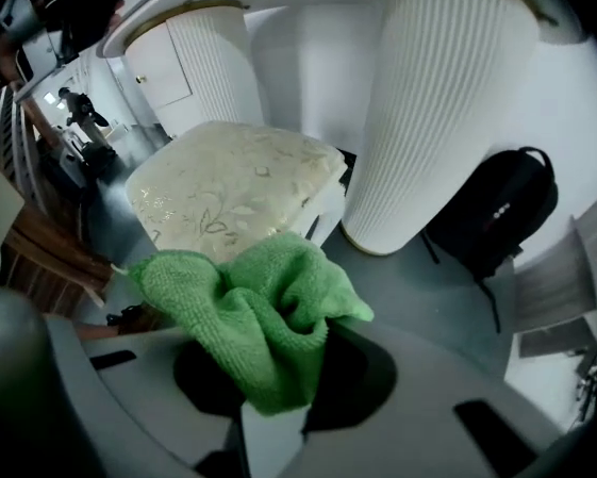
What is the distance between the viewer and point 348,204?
0.497 meters

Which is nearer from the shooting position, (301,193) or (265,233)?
(265,233)

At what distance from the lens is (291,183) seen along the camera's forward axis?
16.2 centimetres

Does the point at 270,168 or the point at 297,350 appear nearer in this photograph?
the point at 297,350

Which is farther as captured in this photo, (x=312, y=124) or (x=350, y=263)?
(x=312, y=124)

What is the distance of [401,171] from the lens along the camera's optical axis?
29.0 centimetres

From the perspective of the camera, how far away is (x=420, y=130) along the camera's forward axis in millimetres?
215

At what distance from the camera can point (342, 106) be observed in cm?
57.5

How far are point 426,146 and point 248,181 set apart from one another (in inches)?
12.55

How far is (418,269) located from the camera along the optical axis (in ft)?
1.760

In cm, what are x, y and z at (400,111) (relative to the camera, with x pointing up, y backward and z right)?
(22.4, -21.4, 18.7)

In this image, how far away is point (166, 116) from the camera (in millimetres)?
339

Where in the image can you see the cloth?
(260,308)

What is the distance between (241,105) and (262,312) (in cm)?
62.8

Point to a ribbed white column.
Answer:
(440, 101)

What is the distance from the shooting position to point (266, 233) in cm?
14.0

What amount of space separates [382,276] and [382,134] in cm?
44.5

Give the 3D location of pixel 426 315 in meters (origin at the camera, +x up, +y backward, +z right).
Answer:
(-0.272, -0.462, 0.452)

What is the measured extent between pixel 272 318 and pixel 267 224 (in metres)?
0.086
